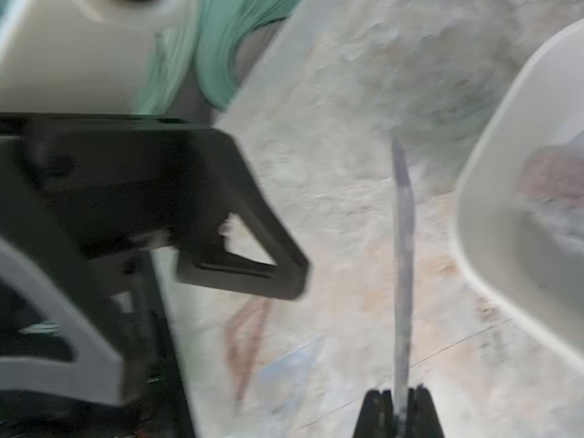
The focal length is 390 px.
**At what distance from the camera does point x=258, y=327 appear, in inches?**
about 16.5in

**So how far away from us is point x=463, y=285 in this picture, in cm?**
about 25.1cm

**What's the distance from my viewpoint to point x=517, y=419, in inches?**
about 8.2in

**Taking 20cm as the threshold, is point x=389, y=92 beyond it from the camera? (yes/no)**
yes

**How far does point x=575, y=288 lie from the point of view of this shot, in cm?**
about 19.5cm

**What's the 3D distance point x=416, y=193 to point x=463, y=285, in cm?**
about 8.1cm

